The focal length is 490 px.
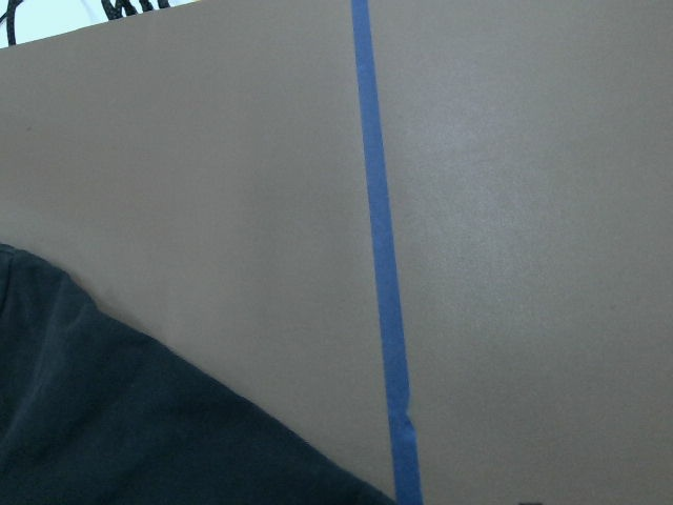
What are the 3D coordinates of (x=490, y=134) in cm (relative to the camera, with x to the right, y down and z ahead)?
(7.5, -5.8, 24.0)

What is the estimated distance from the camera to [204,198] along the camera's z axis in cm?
26.1

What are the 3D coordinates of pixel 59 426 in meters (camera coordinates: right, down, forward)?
(-0.129, 0.081, 0.224)

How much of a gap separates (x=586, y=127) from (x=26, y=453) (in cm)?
30.0

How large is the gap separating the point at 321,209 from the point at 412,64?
0.099 metres

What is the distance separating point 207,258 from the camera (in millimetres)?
246

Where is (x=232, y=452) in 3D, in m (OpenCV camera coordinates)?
(-0.044, 0.085, 0.205)

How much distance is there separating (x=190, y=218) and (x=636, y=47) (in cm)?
24.3

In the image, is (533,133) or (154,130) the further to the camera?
(154,130)

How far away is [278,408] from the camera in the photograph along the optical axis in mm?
209

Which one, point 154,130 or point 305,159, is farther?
point 154,130

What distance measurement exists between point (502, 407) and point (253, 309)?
11.6 centimetres

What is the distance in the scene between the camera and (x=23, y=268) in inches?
9.95

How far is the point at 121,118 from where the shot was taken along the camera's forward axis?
29.7cm

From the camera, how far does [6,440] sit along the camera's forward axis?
0.730ft

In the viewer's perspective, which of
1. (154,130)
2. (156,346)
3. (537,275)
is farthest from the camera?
(154,130)

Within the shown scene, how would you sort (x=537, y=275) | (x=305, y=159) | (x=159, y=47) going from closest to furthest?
(x=537, y=275), (x=305, y=159), (x=159, y=47)

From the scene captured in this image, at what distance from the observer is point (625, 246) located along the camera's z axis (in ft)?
0.676

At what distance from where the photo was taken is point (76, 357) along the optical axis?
0.234 metres

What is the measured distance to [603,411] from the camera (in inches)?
7.23

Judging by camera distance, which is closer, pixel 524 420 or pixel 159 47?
pixel 524 420

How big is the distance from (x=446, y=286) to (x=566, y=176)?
3.01 inches

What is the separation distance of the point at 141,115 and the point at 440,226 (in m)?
0.193
